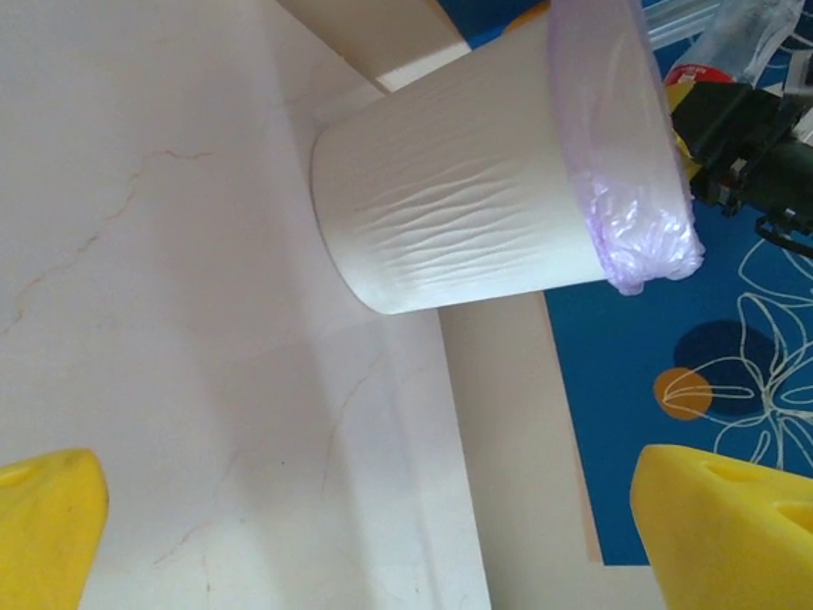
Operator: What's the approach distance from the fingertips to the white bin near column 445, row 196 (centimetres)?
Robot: 37.6 cm
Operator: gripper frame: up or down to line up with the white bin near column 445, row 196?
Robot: Down
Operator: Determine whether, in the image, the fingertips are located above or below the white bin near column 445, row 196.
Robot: Below
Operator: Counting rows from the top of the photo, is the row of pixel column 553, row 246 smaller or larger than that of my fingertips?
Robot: Smaller
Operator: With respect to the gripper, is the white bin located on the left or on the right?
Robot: Right
